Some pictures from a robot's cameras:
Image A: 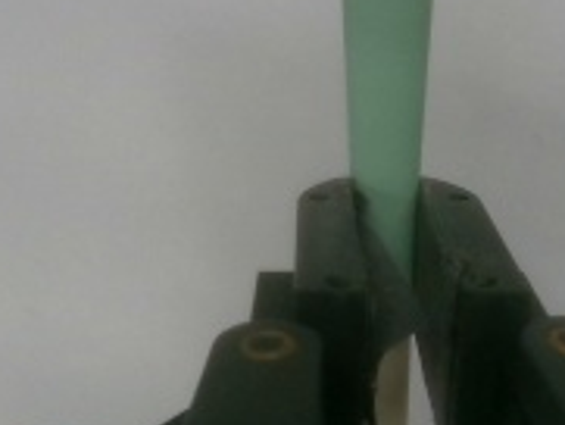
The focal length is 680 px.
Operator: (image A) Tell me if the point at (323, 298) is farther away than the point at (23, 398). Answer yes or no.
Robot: no
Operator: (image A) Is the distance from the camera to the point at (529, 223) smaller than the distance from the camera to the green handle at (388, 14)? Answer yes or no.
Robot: no
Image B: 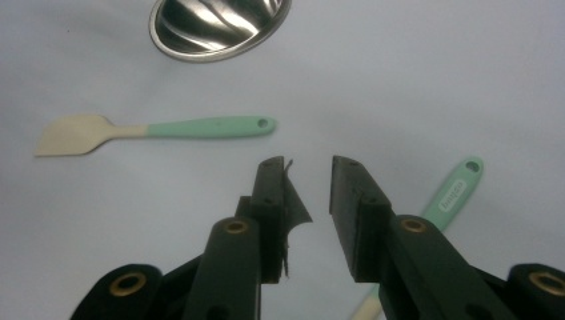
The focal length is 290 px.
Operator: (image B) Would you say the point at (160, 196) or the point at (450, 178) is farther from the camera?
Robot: the point at (160, 196)
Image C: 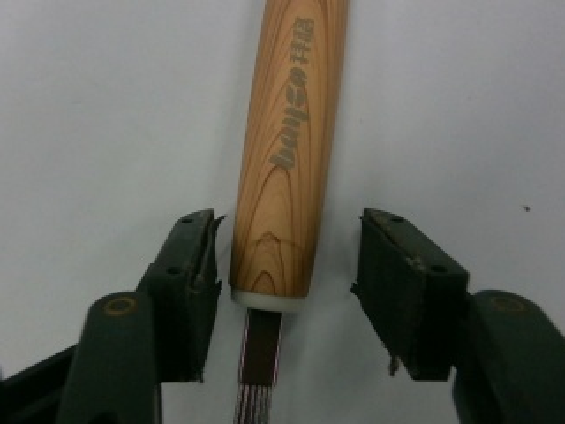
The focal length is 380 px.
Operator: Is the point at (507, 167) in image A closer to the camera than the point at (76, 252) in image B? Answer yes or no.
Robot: yes
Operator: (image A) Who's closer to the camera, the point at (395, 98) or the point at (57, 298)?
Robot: the point at (395, 98)
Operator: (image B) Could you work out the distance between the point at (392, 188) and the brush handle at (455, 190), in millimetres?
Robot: approx. 38 millimeters
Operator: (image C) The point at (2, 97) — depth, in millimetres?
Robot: approx. 124 millimeters
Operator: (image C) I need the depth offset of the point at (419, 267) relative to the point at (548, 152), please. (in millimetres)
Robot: approx. -48 millimeters
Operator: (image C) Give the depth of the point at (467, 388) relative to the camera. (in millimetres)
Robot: approx. 67 millimeters
